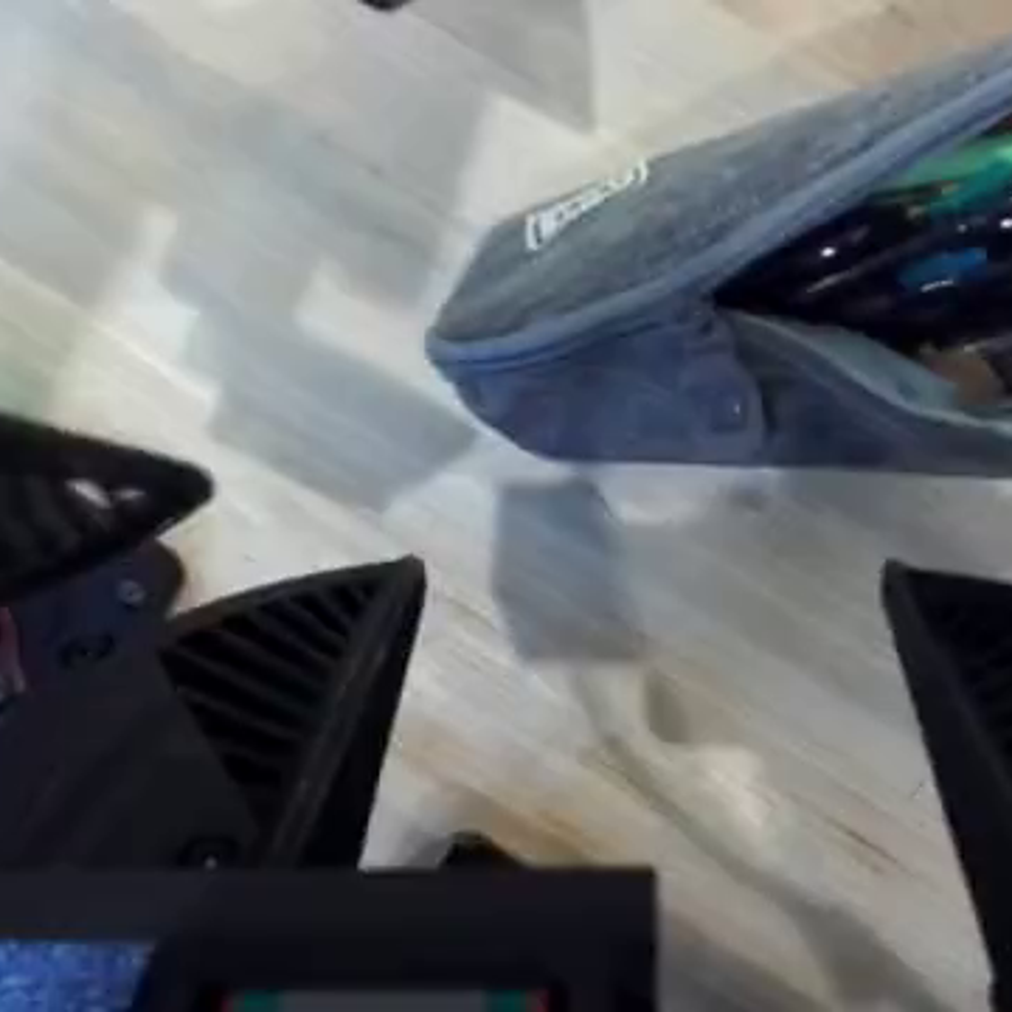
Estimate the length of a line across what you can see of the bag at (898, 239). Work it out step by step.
Actual size: about 9.9 cm
Edge pixels: (898, 77), (898, 470)
Apparent size = 470 - 77 = 393 px
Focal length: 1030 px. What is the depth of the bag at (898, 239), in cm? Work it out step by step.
Depth = focal length * actual size / apparent size = 1030 * 9.9 / 393 = 25.9 cm
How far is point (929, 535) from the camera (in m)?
0.317
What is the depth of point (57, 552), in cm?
18.6
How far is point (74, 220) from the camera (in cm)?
34.3
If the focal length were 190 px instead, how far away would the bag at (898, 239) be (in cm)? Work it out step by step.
Depth = focal length * actual size / apparent size = 190 * 9.9 / 393 = 4.8 cm
